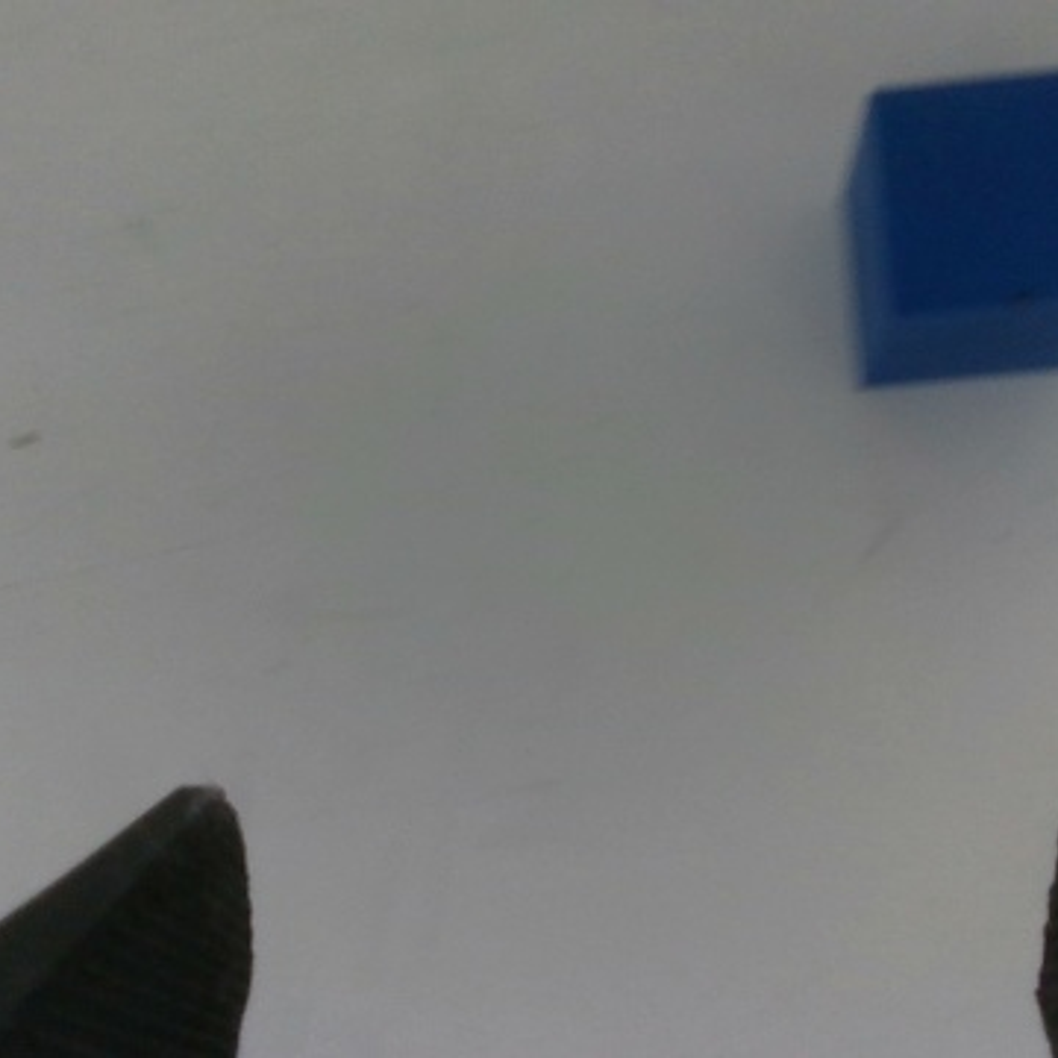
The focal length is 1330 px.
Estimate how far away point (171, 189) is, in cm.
35.8
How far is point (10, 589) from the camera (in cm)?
34.1
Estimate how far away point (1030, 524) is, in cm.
31.8
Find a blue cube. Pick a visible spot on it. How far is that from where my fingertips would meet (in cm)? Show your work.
Where the fingertips would meet: pixel (650, 881), depth: about 11.9 cm
Blue cube: pixel (983, 201), depth: about 27.9 cm
Ahead = object depth - fingertip depth = 27.9 - 11.9 = 16.0 cm
Right of the fingertips: about 7.8 cm
Down from the fingertips: about -10.0 cm
Total distance = sqrt(ahead^2 + right^2 + down^2) = sqrt(16.0^2 + 7.8^2 + (-10.0)^2) = 20.4 cm
